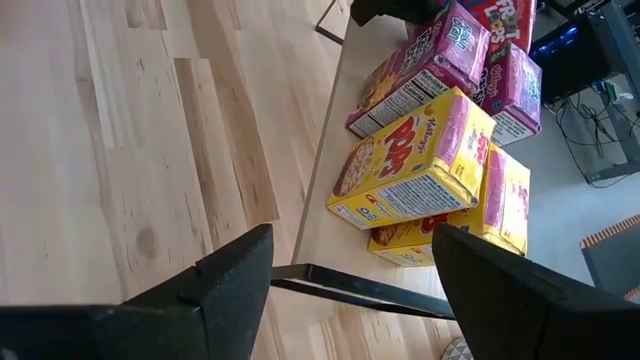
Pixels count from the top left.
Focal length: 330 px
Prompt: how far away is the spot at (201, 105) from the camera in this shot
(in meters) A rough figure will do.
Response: Approximately 0.41 meters

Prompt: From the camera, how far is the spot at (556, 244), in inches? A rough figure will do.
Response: Approximately 84 inches

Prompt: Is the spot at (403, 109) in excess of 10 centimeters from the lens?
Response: Yes

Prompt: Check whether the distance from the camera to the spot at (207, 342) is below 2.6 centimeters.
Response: No

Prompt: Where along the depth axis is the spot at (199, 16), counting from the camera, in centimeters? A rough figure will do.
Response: Approximately 44 centimeters

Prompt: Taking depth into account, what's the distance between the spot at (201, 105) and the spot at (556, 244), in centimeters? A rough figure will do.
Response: Approximately 247 centimeters

